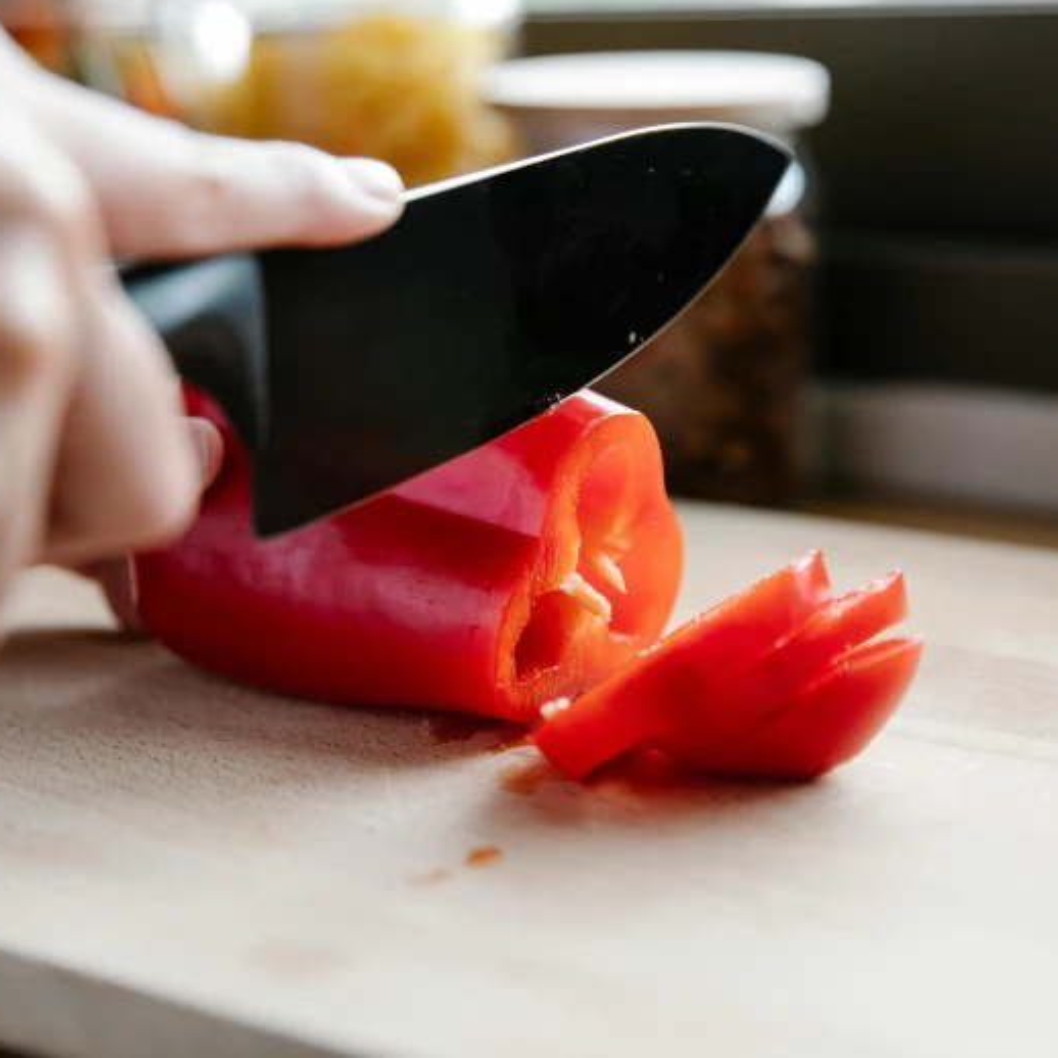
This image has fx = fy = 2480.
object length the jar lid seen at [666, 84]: 9.3 cm
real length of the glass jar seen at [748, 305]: 12.9 cm
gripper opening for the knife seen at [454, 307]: 5.1 cm
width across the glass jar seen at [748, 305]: 7.3 cm
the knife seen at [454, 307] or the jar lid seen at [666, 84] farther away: The jar lid
